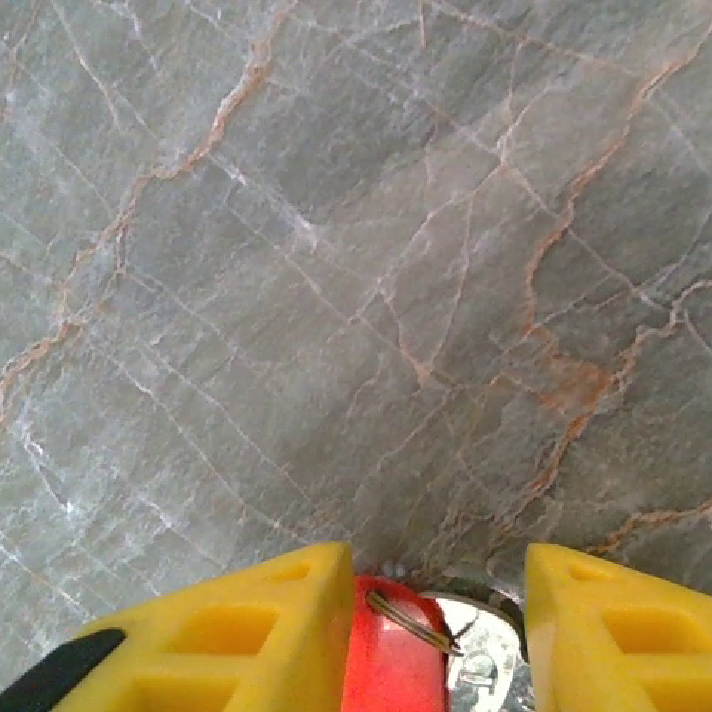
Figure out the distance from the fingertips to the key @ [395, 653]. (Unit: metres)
About 0.019 metres.
